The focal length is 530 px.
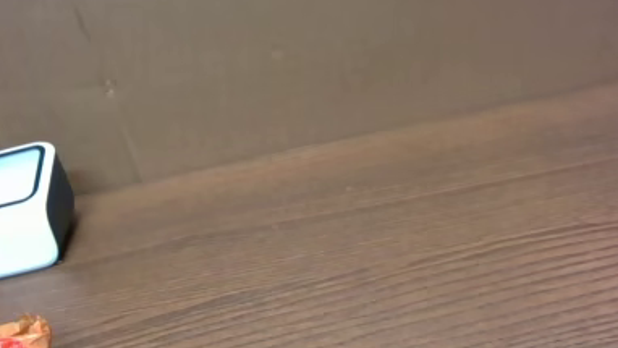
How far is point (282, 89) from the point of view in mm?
613

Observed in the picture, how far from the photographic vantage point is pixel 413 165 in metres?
0.55

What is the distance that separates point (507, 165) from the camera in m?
0.51

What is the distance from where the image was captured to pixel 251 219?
0.50 meters

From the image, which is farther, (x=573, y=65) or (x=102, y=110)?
(x=573, y=65)

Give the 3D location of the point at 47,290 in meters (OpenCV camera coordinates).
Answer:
(-0.237, 0.105, 0.451)

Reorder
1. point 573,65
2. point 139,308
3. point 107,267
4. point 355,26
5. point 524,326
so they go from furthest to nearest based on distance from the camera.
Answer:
point 573,65 > point 355,26 > point 107,267 > point 139,308 > point 524,326

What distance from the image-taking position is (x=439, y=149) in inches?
22.38

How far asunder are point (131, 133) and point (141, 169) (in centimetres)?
4.7

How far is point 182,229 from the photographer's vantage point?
1.678 feet

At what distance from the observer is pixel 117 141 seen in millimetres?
615

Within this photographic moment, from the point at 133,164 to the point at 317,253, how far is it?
12.01 inches

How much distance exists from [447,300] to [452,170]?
0.19 meters

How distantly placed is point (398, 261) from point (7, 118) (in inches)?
18.78

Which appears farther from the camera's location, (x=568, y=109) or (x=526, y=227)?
(x=568, y=109)

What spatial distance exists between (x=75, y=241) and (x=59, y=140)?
0.485 feet

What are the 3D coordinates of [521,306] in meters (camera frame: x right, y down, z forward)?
(0.136, 0.086, 0.342)

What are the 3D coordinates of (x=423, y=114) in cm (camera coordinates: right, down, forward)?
(13.4, -7.0, 64.4)

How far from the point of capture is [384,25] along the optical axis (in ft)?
1.96

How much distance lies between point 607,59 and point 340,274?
450 mm

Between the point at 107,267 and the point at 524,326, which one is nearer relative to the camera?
the point at 524,326

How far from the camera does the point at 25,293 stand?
1.482 feet

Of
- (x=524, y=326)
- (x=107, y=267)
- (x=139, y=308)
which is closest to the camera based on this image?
(x=524, y=326)
